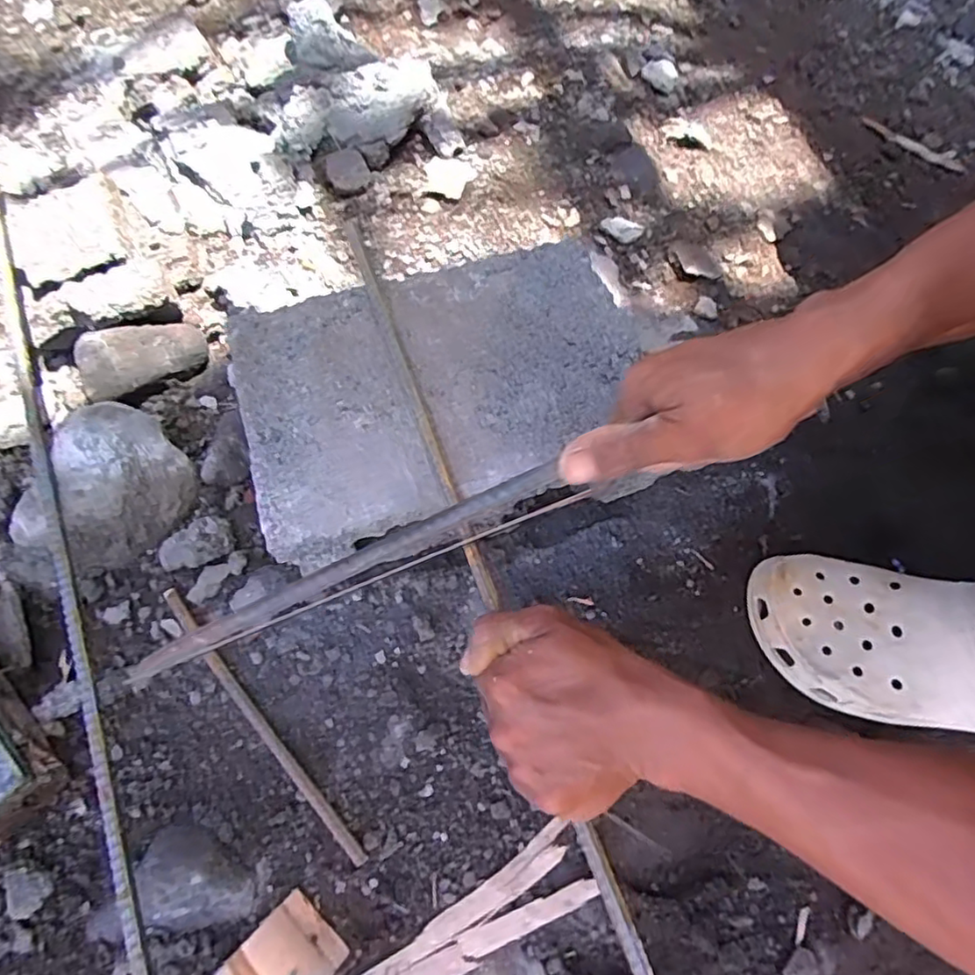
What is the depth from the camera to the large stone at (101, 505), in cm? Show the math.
Edges: (162, 429), (20, 572)
Actual span across the view: about 16.0 cm
Apparent span = sqrt((162 - 20)^2 + (572 - 429)^2) = 202 px
Focal length: about 640 px
Distance = focal length * actual span / apparent span = 640 * 16.0 / 202 = 50.7 cm
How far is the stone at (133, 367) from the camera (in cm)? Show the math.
Edges: (78, 371), (208, 347)
Actual span across the view: about 11.9 cm
Apparent span = sqrt((208 - 78)^2 + (371 - 347)^2) = 132 px
Distance = focal length * actual span / apparent span = 640 * 11.9 / 132 = 57.7 cm
